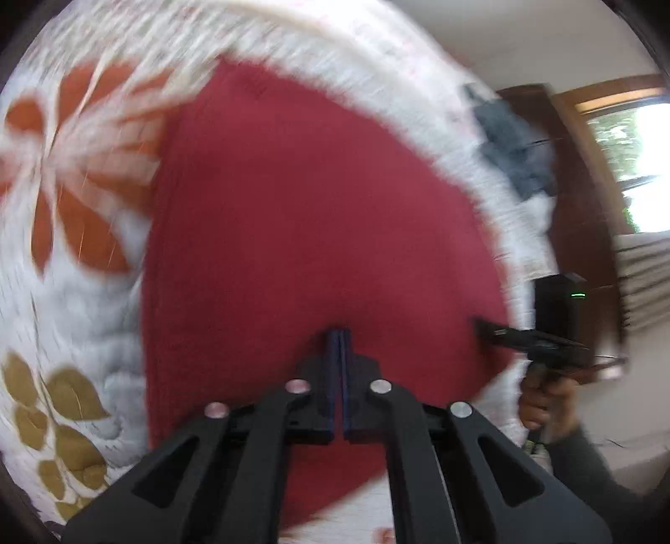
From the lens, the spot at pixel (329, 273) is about 141 mm away.
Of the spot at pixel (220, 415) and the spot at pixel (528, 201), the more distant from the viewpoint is the spot at pixel (528, 201).
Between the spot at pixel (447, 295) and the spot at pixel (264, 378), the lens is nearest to the spot at pixel (264, 378).
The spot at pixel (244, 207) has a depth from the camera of 119 mm.
